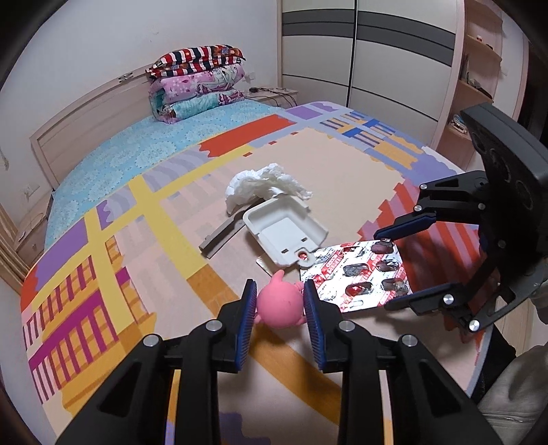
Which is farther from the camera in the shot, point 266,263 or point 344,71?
point 344,71

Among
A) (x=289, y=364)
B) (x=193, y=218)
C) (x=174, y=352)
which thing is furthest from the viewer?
(x=193, y=218)

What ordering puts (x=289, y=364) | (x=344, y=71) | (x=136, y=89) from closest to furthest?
(x=289, y=364) < (x=136, y=89) < (x=344, y=71)

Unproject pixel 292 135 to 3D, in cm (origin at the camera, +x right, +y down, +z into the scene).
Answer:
(2.2, -16.5, 32.4)

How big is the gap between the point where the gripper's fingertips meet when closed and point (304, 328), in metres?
0.044

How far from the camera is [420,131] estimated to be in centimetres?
124.4

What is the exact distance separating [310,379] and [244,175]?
187 mm

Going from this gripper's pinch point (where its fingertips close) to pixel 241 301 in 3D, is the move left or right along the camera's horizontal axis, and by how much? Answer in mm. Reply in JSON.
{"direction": "left", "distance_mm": 18}

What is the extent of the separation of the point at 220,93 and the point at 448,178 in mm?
1520

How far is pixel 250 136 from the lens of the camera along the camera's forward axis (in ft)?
1.053

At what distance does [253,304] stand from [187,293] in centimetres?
8.3

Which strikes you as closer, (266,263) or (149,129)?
(266,263)

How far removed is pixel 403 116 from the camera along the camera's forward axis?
1.276 metres

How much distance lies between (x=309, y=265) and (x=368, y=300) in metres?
0.055

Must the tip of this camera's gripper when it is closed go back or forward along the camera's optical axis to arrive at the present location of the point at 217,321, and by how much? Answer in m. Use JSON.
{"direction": "back", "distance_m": 0.051}

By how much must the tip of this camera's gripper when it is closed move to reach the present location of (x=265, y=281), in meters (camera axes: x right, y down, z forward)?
(-0.012, 0.004, 0.040)

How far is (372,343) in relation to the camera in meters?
0.066

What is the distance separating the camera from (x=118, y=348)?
4.77 inches

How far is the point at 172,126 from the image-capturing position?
105.2 cm

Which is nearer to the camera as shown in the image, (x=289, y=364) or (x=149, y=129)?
(x=289, y=364)

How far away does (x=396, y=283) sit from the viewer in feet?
0.483

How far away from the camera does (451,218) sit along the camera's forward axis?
136 mm

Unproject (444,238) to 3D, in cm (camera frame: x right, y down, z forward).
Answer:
(20.4, 0.4, 20.1)

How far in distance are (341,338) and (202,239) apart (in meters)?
0.162

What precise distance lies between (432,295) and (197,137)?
1.099 metres

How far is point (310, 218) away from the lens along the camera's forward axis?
0.184 meters

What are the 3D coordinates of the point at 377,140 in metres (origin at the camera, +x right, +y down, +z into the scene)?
(0.185, -0.177, 0.337)
